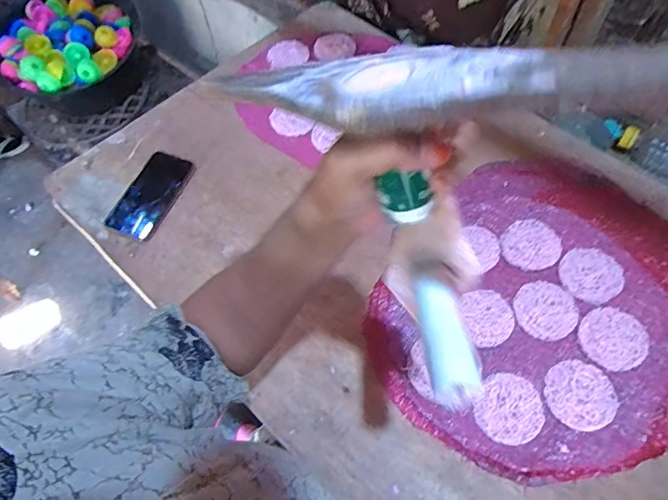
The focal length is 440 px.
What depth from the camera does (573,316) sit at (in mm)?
556

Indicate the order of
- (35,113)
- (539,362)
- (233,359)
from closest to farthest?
(233,359), (539,362), (35,113)

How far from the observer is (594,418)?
497mm

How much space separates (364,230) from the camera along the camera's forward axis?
30.0 cm

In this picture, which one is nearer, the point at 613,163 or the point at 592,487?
the point at 592,487

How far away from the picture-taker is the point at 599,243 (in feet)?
2.00

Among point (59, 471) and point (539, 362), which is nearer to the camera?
point (59, 471)

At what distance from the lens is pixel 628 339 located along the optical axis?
53.8 centimetres

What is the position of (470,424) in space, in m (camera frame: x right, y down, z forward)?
(0.155, 0.199, 0.505)

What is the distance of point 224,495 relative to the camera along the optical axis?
0.880ft

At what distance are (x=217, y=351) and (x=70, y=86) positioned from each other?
1133 mm

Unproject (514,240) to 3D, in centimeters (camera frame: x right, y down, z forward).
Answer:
(25.0, -1.3, 61.6)

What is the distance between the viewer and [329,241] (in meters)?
0.30

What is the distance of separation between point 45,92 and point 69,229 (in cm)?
71.7

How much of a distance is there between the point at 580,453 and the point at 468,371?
0.32 meters

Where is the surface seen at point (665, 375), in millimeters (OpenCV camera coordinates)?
(387, 147, 518)

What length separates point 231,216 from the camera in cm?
67.9

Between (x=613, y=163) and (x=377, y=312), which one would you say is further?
(x=613, y=163)

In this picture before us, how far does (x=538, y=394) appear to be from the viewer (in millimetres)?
513

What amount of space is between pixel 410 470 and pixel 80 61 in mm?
1261

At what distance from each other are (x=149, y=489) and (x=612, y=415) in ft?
1.61

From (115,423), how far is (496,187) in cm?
59.8

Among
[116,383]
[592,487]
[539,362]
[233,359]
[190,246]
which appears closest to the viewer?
[116,383]
